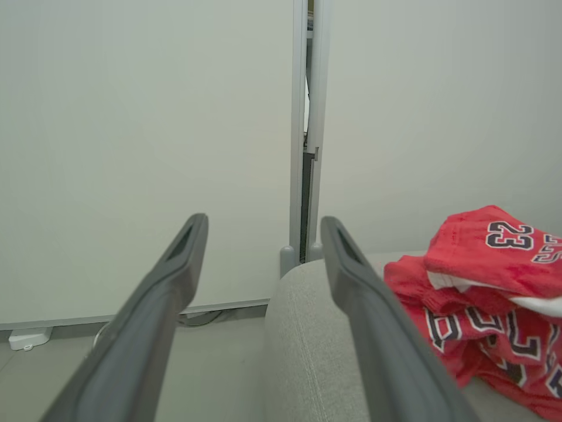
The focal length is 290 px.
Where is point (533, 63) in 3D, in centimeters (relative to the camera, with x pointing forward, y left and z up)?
(70.5, -62.4, 36.6)

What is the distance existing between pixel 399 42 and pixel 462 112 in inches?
9.53

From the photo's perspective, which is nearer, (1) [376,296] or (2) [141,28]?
(1) [376,296]

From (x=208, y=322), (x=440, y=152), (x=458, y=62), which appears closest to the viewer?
(x=458, y=62)

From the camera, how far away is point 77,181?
1.996 feet

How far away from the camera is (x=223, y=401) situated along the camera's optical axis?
2.009ft

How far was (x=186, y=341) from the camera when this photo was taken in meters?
0.77

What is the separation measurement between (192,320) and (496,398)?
754 mm

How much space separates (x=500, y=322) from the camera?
223 mm

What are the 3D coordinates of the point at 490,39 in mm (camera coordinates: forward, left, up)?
(666, -489, 400)

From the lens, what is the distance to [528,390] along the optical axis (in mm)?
226

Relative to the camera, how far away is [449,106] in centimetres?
71.0

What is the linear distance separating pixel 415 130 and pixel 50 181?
85.8 cm

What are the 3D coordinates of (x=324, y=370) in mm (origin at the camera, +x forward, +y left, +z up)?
(300, -44, -167)

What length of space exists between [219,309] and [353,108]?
0.63m

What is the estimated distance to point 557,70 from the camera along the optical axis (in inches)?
28.48

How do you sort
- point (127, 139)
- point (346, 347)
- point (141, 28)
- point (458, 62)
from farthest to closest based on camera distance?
point (458, 62) → point (127, 139) → point (141, 28) → point (346, 347)

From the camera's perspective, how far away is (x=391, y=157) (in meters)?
0.73

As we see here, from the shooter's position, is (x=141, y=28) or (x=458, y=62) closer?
(x=141, y=28)

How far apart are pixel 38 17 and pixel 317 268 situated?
0.69 metres

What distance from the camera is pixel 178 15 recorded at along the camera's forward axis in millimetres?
540

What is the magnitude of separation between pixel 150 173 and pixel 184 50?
0.27 metres
